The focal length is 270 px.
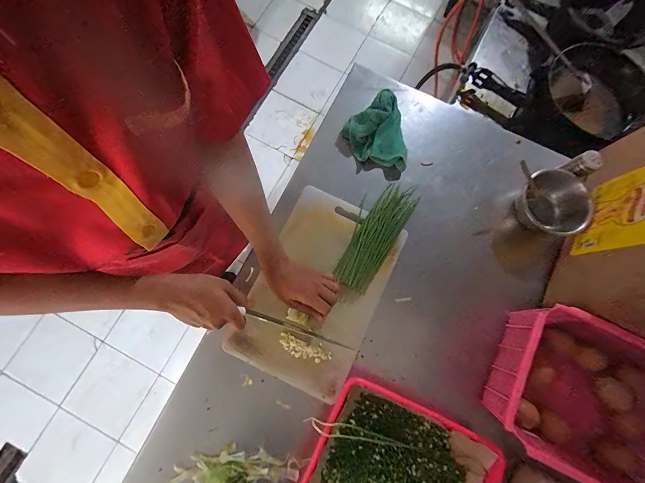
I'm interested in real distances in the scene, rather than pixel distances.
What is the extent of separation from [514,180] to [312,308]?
0.48 m

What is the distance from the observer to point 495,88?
0.82 m

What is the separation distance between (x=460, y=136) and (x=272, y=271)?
1.606ft

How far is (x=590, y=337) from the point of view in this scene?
45.8cm

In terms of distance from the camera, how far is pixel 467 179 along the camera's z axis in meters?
0.57

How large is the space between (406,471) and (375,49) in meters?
1.84

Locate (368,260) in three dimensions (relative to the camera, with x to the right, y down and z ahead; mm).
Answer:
(86, 37, 513)

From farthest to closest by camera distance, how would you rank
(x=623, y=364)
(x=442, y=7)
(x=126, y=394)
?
1. (x=442, y=7)
2. (x=126, y=394)
3. (x=623, y=364)

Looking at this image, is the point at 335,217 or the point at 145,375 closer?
the point at 335,217

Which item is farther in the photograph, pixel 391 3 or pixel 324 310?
pixel 391 3

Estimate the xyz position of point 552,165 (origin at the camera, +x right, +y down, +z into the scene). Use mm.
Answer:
(457, -151, 542)

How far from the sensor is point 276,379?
19.20 inches

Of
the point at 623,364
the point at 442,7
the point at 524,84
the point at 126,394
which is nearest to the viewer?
the point at 623,364

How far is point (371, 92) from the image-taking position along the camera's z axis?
1.980 ft

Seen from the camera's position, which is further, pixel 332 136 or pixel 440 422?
pixel 332 136

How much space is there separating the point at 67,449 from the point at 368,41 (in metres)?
2.42

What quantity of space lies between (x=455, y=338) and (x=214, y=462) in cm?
49.0

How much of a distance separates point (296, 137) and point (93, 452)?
5.450 feet

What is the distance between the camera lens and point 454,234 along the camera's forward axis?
0.57 meters

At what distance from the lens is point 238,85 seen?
363 millimetres

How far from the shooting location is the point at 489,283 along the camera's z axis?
541 mm

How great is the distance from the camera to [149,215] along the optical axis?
0.29 metres

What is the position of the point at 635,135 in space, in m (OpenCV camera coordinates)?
(0.850, -0.287, 0.739)
